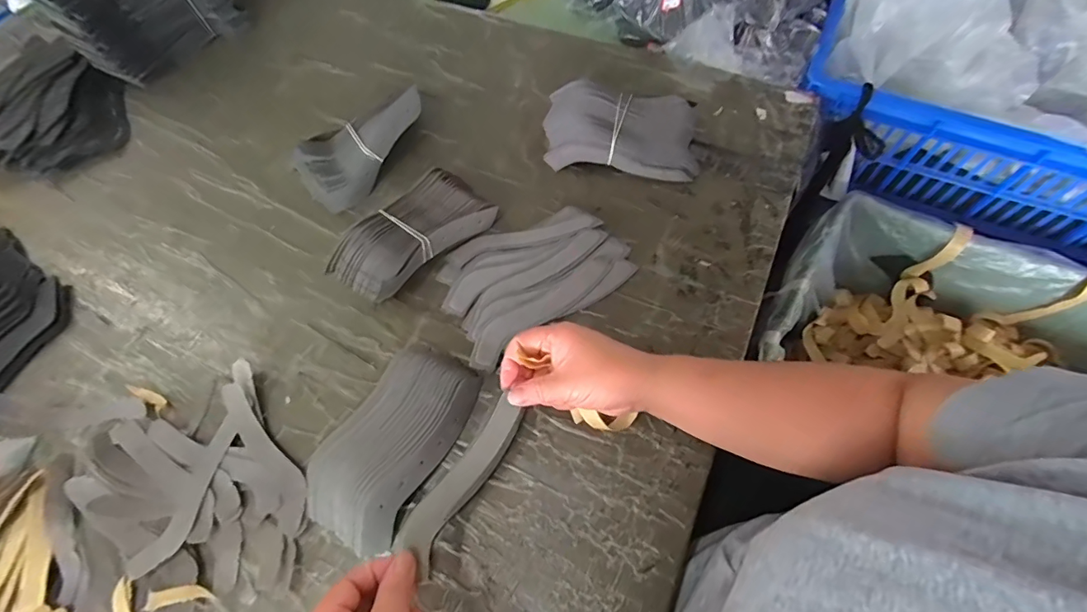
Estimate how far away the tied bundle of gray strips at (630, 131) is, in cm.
56.5
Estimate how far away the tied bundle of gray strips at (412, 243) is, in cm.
51.5
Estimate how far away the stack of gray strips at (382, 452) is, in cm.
41.9
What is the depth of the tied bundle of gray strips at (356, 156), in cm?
57.1
